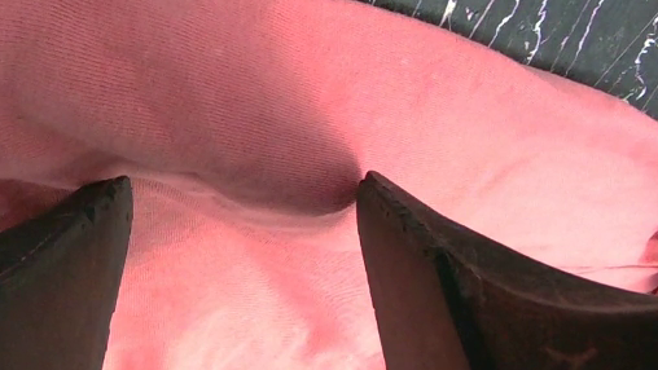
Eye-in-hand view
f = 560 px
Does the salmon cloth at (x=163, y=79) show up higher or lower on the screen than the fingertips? Higher.
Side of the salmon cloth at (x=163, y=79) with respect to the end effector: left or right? Left.
